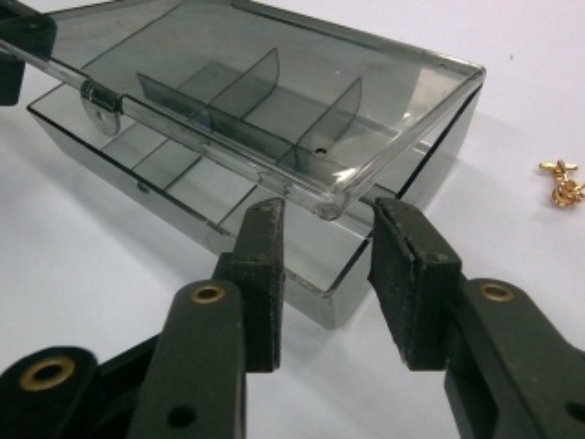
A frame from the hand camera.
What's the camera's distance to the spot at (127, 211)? 8.3 in.
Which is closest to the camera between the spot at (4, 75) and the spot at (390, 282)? The spot at (390, 282).
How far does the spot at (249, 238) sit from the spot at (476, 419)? 2.1 in.
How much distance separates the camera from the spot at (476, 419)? 2.5 in.
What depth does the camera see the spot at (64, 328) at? 7.0 in.
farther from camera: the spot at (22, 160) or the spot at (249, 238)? The spot at (22, 160).
